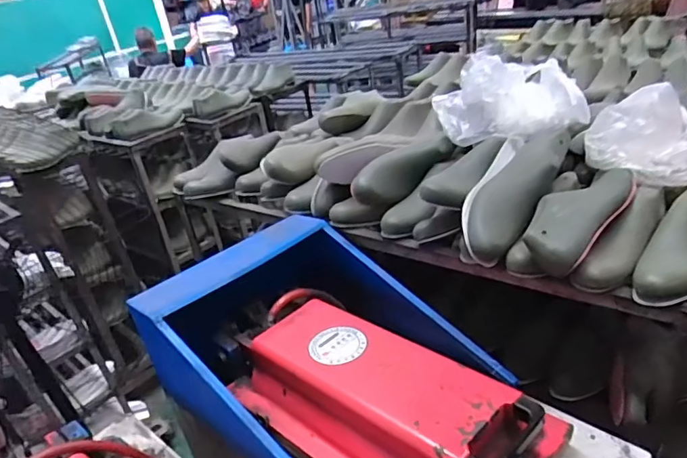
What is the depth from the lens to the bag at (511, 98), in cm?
96.2
